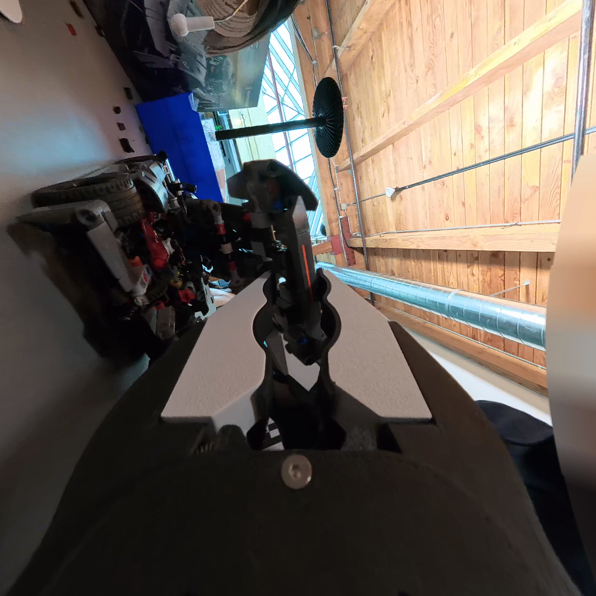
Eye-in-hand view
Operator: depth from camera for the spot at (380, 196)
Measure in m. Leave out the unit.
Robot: 3.74
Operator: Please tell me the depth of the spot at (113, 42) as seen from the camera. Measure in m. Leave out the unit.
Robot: 0.39
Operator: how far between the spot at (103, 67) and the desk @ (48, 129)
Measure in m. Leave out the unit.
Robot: 0.26
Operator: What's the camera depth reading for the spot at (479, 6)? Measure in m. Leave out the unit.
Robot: 1.95
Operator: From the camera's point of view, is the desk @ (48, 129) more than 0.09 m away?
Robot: Yep.
